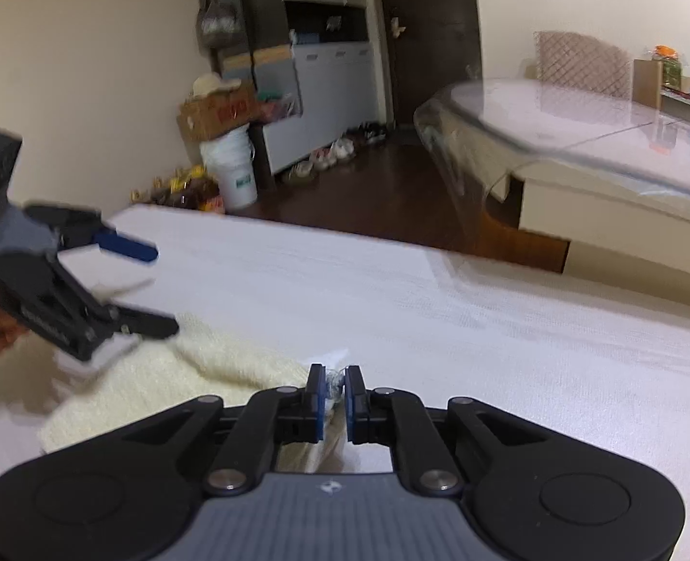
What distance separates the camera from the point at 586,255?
239 millimetres

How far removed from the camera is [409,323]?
0.221 m

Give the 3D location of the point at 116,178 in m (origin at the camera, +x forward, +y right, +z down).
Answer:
(1.535, -1.172, -0.535)

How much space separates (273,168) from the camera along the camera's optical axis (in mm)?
2141

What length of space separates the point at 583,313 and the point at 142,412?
0.277 metres

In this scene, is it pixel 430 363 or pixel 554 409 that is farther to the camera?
pixel 430 363

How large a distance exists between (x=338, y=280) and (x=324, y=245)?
0.058 metres

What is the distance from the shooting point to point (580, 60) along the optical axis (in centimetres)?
100.2

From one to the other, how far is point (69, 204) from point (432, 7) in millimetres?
3060

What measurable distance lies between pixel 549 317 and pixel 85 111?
1942mm

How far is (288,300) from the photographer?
25.3 centimetres

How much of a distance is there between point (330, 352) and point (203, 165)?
204.9 centimetres

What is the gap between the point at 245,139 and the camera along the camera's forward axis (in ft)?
6.263

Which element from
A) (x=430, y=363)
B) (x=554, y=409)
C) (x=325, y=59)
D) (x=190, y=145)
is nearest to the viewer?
(x=554, y=409)

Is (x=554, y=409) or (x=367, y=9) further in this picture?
(x=367, y=9)

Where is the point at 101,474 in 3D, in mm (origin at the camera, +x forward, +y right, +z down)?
(47, -44, 35)

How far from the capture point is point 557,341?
0.190m

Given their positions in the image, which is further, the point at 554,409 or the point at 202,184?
the point at 202,184

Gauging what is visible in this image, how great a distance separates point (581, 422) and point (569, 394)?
1.8 cm

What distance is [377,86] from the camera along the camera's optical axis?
2955 mm

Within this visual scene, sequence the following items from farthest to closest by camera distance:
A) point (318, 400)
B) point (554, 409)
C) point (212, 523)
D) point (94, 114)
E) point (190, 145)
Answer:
point (190, 145), point (94, 114), point (554, 409), point (318, 400), point (212, 523)

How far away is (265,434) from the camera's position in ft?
0.230

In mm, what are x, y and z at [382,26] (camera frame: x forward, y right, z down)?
(2657, 358, -2297)
